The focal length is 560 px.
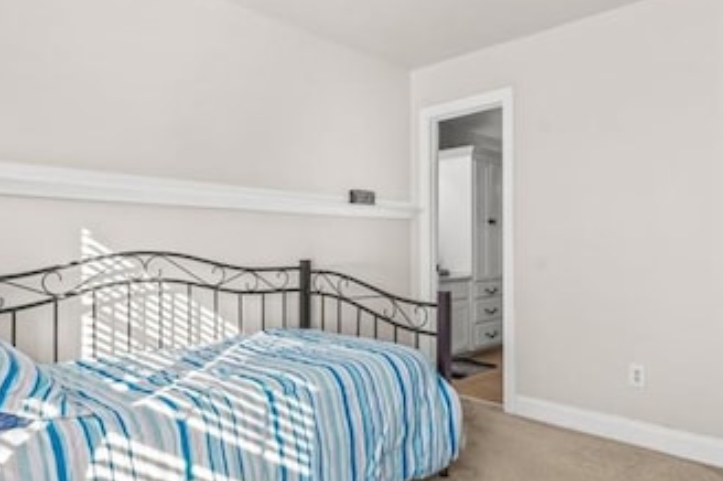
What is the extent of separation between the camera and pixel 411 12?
315cm

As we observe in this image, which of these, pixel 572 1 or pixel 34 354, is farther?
pixel 572 1

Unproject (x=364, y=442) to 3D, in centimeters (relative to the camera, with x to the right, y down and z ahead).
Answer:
(1, 76, 207)

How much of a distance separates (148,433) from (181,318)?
124cm

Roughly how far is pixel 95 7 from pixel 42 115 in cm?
55

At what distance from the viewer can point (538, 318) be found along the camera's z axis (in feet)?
11.0

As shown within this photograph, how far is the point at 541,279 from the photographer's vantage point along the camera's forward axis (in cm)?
335

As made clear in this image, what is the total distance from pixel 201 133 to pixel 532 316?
216 cm

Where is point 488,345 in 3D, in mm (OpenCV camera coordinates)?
(1248, 1039, 5447)

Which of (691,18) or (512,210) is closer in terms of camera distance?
(691,18)

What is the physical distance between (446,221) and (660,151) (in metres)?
2.68

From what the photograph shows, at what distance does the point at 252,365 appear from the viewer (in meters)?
2.16

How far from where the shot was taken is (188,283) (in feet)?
9.07

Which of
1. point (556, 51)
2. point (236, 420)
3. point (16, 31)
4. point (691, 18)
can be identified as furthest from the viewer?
point (556, 51)

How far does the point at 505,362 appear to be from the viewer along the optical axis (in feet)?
11.4

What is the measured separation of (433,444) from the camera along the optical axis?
2342 millimetres

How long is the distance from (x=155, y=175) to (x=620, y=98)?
8.00ft

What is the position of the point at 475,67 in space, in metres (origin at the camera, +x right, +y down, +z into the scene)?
(0.75, -1.13, 3.75)

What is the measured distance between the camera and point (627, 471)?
2.53 metres

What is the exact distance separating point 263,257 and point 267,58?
1105 mm

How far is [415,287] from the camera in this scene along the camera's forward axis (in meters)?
4.05

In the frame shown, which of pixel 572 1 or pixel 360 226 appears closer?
pixel 572 1

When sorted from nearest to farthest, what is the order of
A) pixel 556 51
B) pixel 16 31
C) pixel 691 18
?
pixel 16 31 → pixel 691 18 → pixel 556 51
